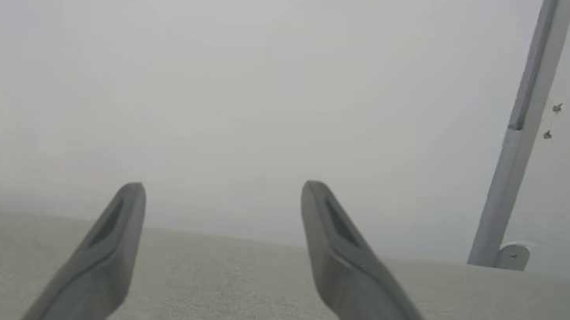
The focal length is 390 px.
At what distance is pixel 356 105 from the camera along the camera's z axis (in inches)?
21.05

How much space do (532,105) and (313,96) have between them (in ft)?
0.91

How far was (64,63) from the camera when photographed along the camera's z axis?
510 mm

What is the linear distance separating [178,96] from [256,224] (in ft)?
0.76

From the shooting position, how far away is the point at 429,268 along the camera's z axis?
43.6 centimetres

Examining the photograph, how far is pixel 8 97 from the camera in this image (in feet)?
1.74

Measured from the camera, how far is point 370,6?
48.2 cm

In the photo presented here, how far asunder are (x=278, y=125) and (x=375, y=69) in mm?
144

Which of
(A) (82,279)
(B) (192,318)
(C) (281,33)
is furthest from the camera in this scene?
(C) (281,33)

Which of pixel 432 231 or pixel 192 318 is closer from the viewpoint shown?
pixel 192 318

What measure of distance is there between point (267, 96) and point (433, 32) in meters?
0.22

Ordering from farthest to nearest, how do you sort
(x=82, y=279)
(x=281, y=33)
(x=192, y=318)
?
(x=281, y=33) → (x=192, y=318) → (x=82, y=279)

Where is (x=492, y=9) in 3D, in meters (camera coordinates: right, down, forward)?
(0.239, -0.176, 0.482)

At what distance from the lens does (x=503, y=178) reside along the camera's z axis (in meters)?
0.58

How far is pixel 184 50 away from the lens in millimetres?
503

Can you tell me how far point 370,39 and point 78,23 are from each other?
39.2cm

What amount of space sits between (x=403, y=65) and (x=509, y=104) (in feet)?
0.46

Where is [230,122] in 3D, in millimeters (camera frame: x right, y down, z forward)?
(-77, -54, 546)

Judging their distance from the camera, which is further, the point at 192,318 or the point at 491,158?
the point at 491,158

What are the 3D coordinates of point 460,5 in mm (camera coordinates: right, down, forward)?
(203, -182, 481)

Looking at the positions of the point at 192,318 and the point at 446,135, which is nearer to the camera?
the point at 192,318

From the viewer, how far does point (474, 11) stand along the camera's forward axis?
19.05 inches

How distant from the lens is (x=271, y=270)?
0.40m
